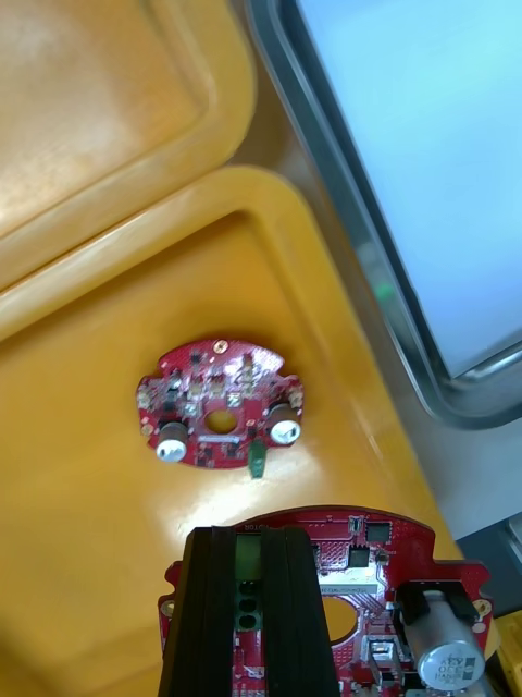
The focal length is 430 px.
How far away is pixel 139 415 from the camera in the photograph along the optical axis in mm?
236

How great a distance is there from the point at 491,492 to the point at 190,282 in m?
0.243

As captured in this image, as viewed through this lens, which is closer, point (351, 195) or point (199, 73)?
point (199, 73)

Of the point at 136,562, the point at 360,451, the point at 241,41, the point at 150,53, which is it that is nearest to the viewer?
the point at 241,41

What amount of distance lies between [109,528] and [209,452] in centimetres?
8.9

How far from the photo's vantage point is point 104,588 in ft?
0.953

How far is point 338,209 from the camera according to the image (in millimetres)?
208

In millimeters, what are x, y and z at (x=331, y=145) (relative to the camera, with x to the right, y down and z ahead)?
(35, -83, 183)

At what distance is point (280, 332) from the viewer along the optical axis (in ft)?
0.763

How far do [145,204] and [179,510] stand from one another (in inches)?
7.87

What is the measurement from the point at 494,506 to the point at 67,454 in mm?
281

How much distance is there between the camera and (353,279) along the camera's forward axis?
22.3 centimetres

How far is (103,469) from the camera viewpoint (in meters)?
0.256

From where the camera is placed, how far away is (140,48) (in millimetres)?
183

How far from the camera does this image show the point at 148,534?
0.276m

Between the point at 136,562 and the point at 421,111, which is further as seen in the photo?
the point at 136,562

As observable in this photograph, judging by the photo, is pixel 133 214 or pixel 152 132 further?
pixel 152 132

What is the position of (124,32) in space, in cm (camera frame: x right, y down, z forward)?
(-5.4, -13.1, 18.1)

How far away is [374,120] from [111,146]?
4.83 inches

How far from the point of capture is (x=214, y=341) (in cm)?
21.7

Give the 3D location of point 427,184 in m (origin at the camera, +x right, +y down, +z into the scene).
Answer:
(0.087, -0.076, 0.209)

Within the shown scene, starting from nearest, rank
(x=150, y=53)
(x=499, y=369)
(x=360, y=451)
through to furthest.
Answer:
(x=150, y=53) → (x=499, y=369) → (x=360, y=451)

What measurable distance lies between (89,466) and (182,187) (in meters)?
0.184
